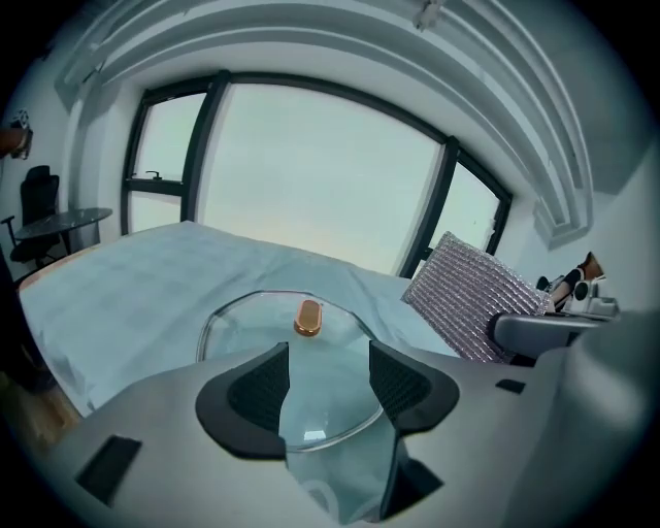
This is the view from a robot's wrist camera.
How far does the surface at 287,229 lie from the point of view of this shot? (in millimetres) 1040 millimetres
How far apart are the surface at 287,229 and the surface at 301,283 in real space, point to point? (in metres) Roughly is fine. 0.70 metres
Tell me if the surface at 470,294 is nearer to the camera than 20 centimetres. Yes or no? yes
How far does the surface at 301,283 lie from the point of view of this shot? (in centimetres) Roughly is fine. 44 centimetres
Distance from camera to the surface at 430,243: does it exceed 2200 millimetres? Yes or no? no
